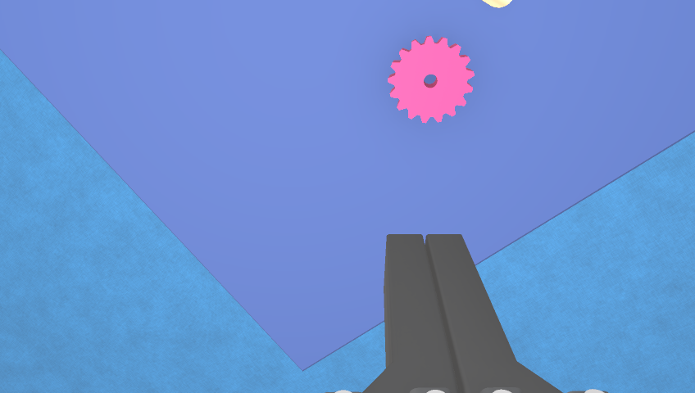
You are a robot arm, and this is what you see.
[request] Compute the lateral displacement of the surface at (647, 121) from the center of the fingertips. Report lengths in cm.
[reply] right: 16.1 cm
[request] How far does the arm still need to advance before the fingertips are even with the gear at pixel (435, 92)? Report lengths in cm.
[reply] about 17.1 cm
[request] How far apart are the jaw tips and the surface at (569, 175)? Report lengths in cm.
[reply] about 21.8 cm
[request] tcp to the surface at (647, 121) along the approach axis, how far
Report lengths in cm.
[reply] about 16.9 cm
[request] Along the approach axis, how far is the surface at (42, 92) ahead of the jaws? Report lengths in cm.
[reply] about 22.6 cm
[request] hand lined up w/ the gear at pixel (435, 92) to within 2 cm?
[reply] no
